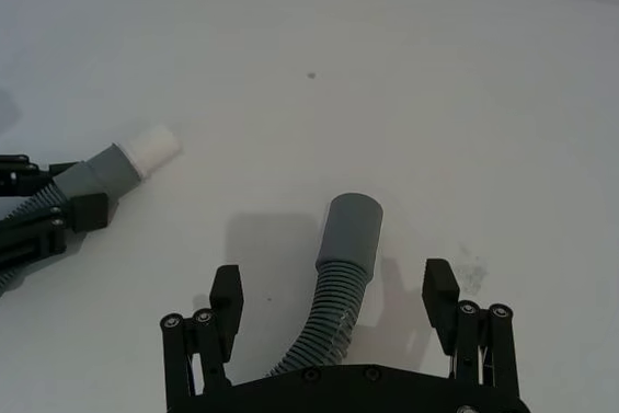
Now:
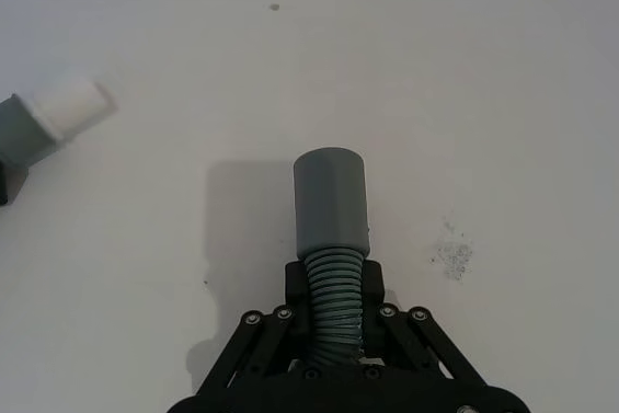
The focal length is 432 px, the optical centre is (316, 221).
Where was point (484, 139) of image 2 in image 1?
[493, 182]
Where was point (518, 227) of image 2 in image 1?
[523, 253]
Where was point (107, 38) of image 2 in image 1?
[185, 100]
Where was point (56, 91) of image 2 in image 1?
[144, 141]
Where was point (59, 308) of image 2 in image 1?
[149, 312]
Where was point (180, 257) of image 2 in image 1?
[246, 273]
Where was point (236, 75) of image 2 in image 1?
[289, 130]
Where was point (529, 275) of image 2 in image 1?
[534, 292]
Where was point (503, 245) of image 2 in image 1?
[511, 267]
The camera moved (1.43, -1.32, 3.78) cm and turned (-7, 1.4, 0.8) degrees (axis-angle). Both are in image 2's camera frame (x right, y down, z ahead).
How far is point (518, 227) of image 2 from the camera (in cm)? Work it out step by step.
In image 1: (523, 253)
Lens distortion: small
Corrected for the turn = (523, 253) rotated by (7, -1.4, -0.8) degrees = (510, 197)
Shift in y = 197 − 227 = -30 px
Pixels from centre = 197 − 221 = -24 px
Depth = (focal length × move down − pixels from centre × move ahead) / shift = (432 × (-1.32) − (-24) × 3.78) / (-30) = (-570.24 − (-90.72)) / (-30) = -479.52 / (-30) = 16.0 cm
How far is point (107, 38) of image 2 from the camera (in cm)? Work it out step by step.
In image 1: (185, 100)
Lens distortion: small
Corrected for the turn = (185, 100) rotated by (7, -1.4, -0.8) degrees = (165, 42)
Shift in x = 165 − 107 = 58 px
Pixels from centre = 165 − 316 = -151 px
Depth = (focal length × move right − pixels from centre × move ahead) / shift = (432 × 1.43 − (-151) × 3.78) / 58 = (617.76 − (-570.78)) / 58 = 1188.54 / 58 = 20.5 cm
